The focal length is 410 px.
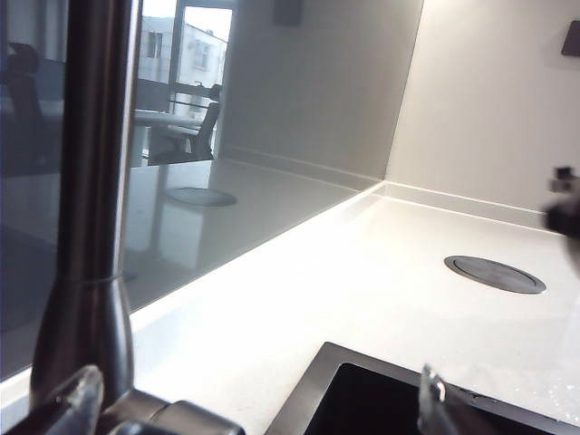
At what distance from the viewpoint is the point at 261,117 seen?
0.47 metres

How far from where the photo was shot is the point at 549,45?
1094 mm

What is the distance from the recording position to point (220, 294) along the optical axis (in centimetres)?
42.5

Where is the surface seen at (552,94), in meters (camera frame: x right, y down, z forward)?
(0.687, -0.335, 1.115)

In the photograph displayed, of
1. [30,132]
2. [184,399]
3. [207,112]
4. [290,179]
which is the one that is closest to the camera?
[30,132]

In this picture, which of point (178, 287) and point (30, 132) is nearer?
point (30, 132)

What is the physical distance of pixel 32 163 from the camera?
0.22m

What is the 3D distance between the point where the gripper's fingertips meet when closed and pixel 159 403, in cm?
10.3

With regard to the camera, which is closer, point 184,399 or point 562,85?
point 184,399

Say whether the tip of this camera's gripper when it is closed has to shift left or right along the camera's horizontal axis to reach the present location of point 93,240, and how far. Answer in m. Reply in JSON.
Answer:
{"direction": "left", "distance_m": 0.067}

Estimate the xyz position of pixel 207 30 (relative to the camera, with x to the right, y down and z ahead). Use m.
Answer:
(-0.076, -0.157, 0.344)

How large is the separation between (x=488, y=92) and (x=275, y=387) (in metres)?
1.11

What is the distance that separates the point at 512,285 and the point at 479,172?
602mm

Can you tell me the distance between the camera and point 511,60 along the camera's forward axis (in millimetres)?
1133

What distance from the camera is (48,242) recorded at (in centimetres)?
24.4

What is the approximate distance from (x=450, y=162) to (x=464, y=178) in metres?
0.06

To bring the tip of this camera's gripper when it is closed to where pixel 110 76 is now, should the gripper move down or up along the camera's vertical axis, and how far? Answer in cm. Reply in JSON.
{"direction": "up", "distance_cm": 8.7}

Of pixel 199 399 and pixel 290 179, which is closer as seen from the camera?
pixel 199 399

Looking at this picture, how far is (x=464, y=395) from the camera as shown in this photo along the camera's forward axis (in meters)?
0.37

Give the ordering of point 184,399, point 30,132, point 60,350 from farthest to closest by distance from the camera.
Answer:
1. point 184,399
2. point 30,132
3. point 60,350

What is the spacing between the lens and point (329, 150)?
0.73 m

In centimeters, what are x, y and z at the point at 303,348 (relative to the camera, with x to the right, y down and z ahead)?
(0.5, 13.0, 41.2)

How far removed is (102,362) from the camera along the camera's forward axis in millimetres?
165

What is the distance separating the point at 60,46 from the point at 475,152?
1.19m

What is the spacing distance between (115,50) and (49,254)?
15.7 cm

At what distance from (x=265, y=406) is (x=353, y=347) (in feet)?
0.45

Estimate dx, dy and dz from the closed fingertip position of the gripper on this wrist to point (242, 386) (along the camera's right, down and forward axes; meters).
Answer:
(-0.036, 0.100, 0.245)
